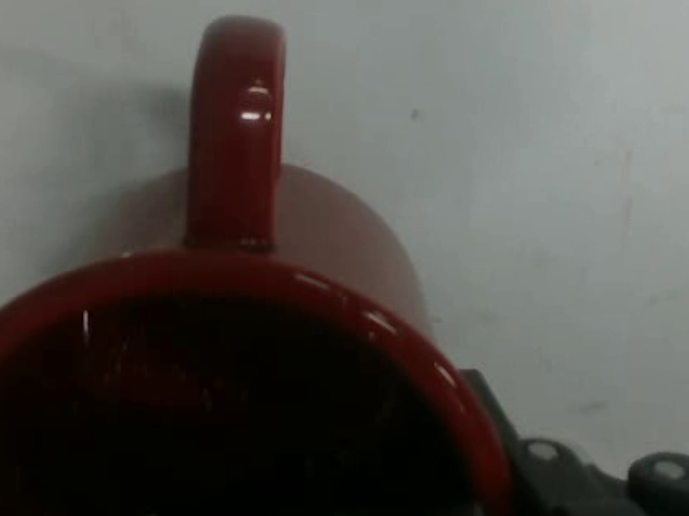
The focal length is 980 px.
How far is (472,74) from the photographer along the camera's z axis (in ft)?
0.735

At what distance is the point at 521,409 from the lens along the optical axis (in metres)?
0.248

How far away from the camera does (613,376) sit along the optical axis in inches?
9.66

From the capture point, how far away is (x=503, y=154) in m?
0.229

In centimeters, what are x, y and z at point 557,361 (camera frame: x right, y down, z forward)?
(5.1, 2.5, 24.4)

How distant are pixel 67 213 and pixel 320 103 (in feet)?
0.215

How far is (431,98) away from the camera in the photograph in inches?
8.88

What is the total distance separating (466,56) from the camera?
0.223m

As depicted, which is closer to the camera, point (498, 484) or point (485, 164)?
point (498, 484)

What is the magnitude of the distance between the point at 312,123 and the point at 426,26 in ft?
0.109

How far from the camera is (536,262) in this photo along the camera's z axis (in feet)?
0.777

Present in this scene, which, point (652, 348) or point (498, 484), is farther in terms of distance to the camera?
point (652, 348)

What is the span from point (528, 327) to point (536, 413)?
2.3cm

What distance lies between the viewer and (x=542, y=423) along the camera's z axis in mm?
249

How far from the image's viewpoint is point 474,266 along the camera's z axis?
0.237 m

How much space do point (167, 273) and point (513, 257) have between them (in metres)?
0.132

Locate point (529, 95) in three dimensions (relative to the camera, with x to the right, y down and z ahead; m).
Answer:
(0.042, -0.037, 0.226)

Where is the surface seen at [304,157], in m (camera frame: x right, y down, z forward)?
(-0.009, -0.023, 0.229)

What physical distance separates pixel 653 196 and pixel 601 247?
0.64 inches

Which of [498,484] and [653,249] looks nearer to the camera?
[498,484]
